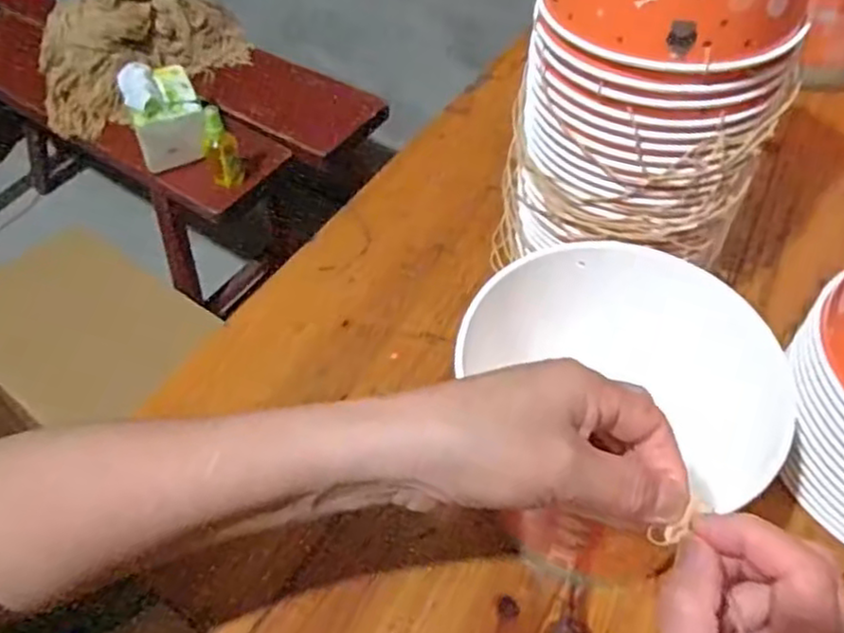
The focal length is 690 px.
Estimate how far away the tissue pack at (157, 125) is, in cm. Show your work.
Edges: (135, 62), (174, 169)
Real size ≈ 16.4 cm
Size in the image = √((174 - 135)² + (169 - 62)²) = 114 px
Depth = focal length · real size / size in the image = 690 · 16.4 / 114 = 99.3 cm
